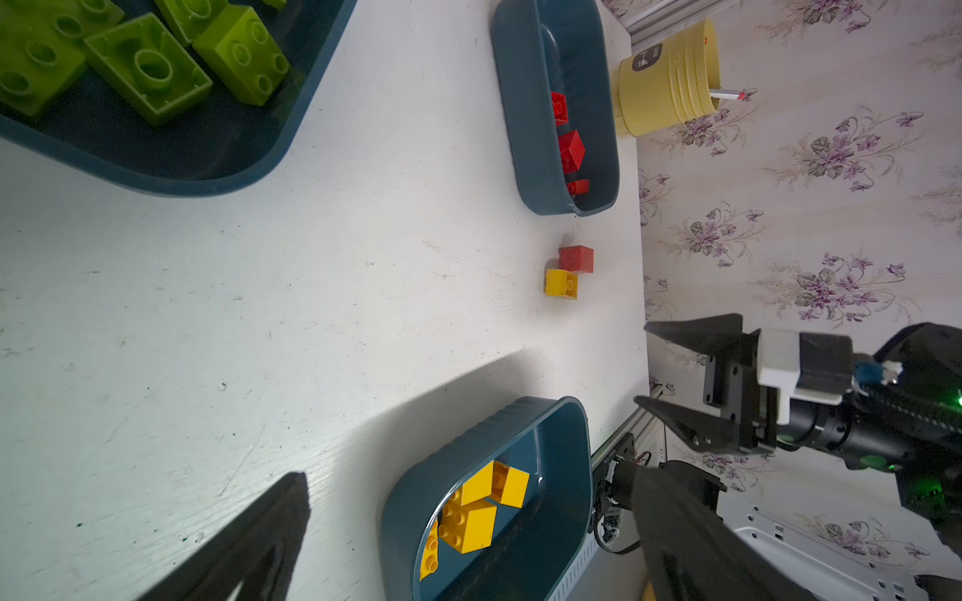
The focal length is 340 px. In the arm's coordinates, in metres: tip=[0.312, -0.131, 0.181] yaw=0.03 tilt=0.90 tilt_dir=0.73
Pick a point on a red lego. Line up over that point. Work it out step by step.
Red lego: at (569, 142)
Where the gripper would land: (284, 394)
Offset right in the image: about 0.307 m
Offset up in the image: about 0.251 m
Image right, in the arm's axes = (cos(yaw), sin(yaw)) = (cos(0.03), sin(0.03)) = (1.000, 0.030)
Image up, in the arm's axes = (-sin(yaw), cos(yaw)) = (-0.030, 1.000)
Move = offset right * image right + offset up * image up = 0.307 * (1.000, 0.030) + 0.251 * (-0.030, 1.000) = (0.299, 0.260) m
Goal = tip + move = (0.312, -0.131) + (0.299, 0.260) = (0.611, 0.129) m
Distance to move = sqrt(0.299^2 + 0.260^2) = 0.396 m
Lined up already (within 0.02 m)? 0.396 >= 0.02, so no
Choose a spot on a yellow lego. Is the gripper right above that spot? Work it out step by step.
Yellow lego: at (466, 529)
Where the gripper would land: (284, 394)
Offset right in the image: about 0.136 m
Offset up in the image: about -0.123 m
Image right, in the arm's axes = (cos(yaw), sin(yaw)) = (cos(0.03), sin(0.03)) = (1.000, 0.030)
Image up, in the arm's axes = (-sin(yaw), cos(yaw)) = (-0.030, 1.000)
Move = offset right * image right + offset up * image up = 0.136 * (1.000, 0.030) + (-0.123) * (-0.030, 1.000) = (0.140, -0.119) m
Goal = tip + move = (0.312, -0.131) + (0.140, -0.119) = (0.452, -0.250) m
Distance to move = sqrt(0.140^2 + (-0.119)^2) = 0.184 m
Lined up (within 0.02 m)? 0.184 >= 0.02, so no
